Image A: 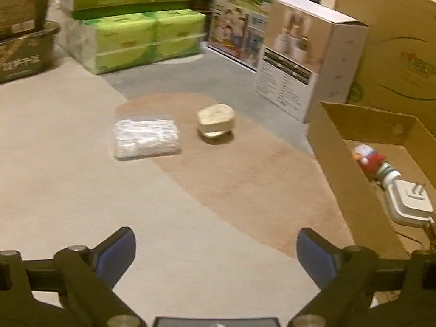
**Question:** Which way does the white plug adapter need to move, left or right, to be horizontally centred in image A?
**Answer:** left

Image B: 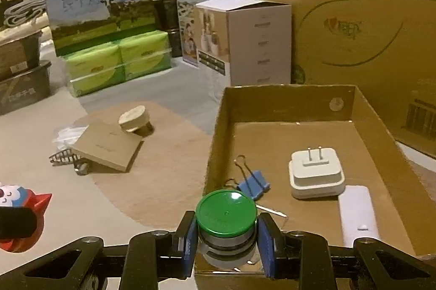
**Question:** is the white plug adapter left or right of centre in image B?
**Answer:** right

